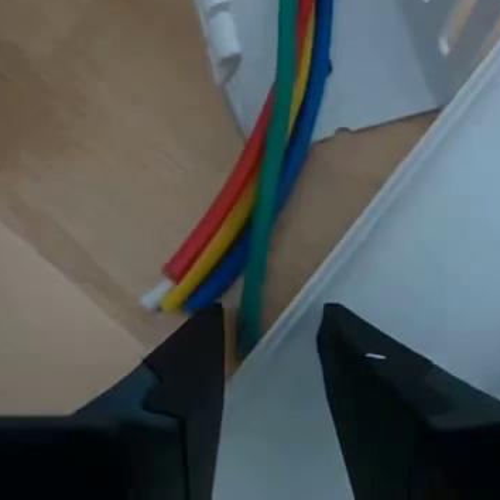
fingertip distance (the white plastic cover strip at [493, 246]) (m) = 0.051
